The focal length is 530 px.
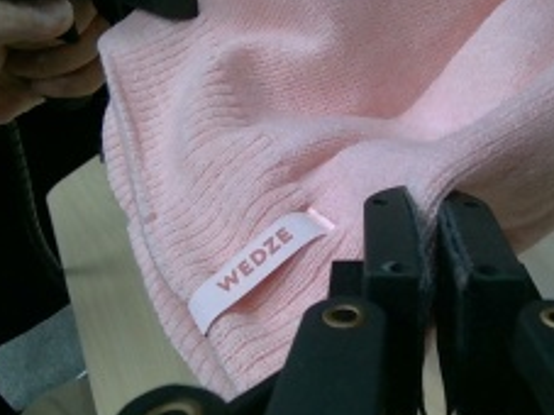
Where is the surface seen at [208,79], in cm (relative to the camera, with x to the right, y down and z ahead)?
(-2.3, -4.4, 18.7)

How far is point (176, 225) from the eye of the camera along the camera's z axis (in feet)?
0.56

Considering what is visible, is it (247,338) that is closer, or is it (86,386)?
(247,338)

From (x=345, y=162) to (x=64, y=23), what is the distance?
0.507ft

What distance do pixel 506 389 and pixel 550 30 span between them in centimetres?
12.2

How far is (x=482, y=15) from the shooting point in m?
0.17

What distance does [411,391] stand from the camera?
79 millimetres

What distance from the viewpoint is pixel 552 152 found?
120 millimetres

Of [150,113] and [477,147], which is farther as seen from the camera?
[150,113]

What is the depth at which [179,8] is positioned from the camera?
208mm

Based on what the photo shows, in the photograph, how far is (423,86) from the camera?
17.9 cm

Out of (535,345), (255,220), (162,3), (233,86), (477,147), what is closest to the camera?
(535,345)

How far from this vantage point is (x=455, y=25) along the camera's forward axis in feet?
0.57

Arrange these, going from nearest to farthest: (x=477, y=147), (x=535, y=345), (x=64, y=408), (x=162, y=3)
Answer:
(x=535, y=345) < (x=477, y=147) < (x=162, y=3) < (x=64, y=408)

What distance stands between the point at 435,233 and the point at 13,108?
28.1 centimetres

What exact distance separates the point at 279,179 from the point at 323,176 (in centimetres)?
1.3

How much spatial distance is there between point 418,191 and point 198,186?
86 millimetres

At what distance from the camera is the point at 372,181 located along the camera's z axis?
12.9 cm

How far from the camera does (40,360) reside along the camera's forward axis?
169.2 cm

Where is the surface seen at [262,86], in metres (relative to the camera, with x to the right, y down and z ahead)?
(-0.004, -0.042, 0.187)

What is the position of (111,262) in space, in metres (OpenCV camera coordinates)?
(-0.143, 0.048, 0.500)

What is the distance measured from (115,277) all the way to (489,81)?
390 millimetres
